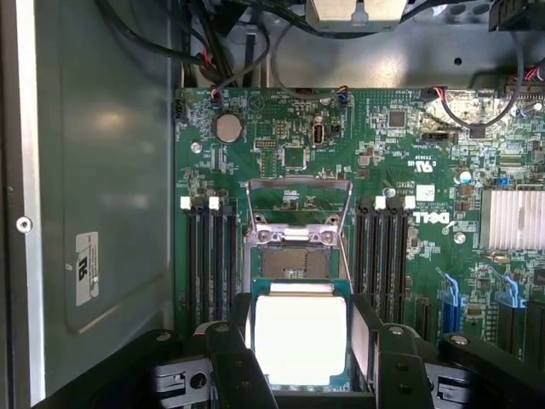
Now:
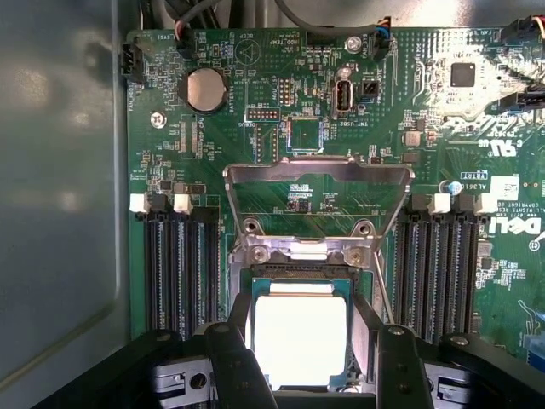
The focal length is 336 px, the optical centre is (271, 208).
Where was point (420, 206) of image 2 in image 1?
[367, 204]
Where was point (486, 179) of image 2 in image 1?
[413, 187]
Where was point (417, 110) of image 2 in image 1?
[367, 141]
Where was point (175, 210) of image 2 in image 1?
[210, 207]
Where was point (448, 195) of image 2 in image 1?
[384, 197]
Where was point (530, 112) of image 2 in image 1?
[441, 143]
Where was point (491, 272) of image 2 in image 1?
[418, 248]
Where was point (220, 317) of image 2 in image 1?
[237, 281]
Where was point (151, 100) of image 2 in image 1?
[191, 134]
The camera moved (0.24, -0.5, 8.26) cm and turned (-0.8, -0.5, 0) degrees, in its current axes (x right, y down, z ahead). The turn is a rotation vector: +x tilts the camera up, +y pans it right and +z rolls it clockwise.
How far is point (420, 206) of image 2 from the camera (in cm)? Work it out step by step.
Match in image 1: (367, 204)
Lens distortion: small
Without the rotation = (367, 204) rotated by (0.8, 0.5, 0) degrees = (370, 199)
Disparity in x = 370 - 420 = -50 px
Pixels from centre = 370 - 271 = 99 px
Depth = (focal length · move right - pixels from centre · move ahead) / disparity = (336 · 0.24 - 99 · 8.26) / (-50) = (80.64 - 817.74) / (-50) = -737.1 / (-50) = 14.7 cm
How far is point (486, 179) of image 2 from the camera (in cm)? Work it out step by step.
Match in image 1: (413, 187)
Lens distortion: small
Without the rotation = (413, 187) rotated by (0.8, 0.5, 0) degrees = (417, 182)
Disparity in x = 417 - 486 = -69 px
Pixels from centre = 417 - 271 = 146 px
Depth = (focal length · move right - pixels from centre · move ahead) / disparity = (336 · 0.24 - 146 · 8.26) / (-69) = (80.64 - 1205.96) / (-69) = -1125.32 / (-69) = 16.3 cm
